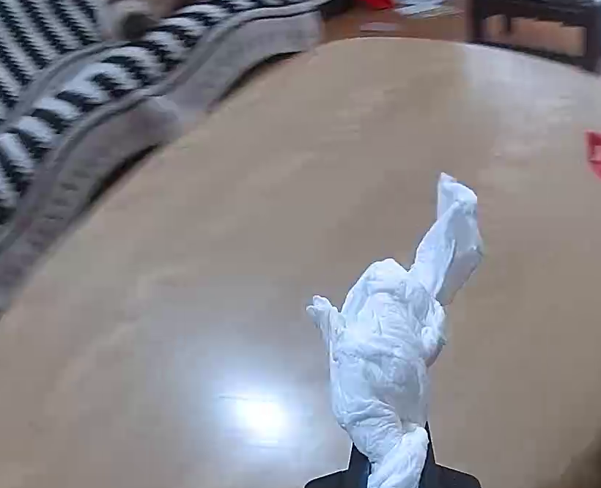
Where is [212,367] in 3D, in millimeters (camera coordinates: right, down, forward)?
(-60, 79, 286)

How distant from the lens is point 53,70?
1.072m

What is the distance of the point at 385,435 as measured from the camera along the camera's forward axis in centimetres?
9.9

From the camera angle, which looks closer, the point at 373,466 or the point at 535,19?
the point at 373,466

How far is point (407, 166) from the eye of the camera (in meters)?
0.362

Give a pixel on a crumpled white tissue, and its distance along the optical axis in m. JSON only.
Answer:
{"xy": [395, 358], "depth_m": 0.105}

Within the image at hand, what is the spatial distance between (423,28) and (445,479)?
1958mm

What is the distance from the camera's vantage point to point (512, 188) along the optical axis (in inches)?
12.26

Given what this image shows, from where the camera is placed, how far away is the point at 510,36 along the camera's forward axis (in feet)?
4.786

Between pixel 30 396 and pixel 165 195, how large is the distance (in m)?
0.236

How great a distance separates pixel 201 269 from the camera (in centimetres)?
35.5

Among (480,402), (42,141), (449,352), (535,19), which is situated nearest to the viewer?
(480,402)

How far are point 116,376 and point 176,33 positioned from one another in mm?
794

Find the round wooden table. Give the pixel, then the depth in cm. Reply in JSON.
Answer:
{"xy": [164, 307], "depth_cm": 34.1}

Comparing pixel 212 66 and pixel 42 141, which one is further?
pixel 212 66

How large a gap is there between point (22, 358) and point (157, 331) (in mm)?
176

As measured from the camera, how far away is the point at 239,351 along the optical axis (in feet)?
0.945

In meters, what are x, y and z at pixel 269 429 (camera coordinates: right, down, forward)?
(-0.020, 0.104, 0.243)

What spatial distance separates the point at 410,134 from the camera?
0.393 metres
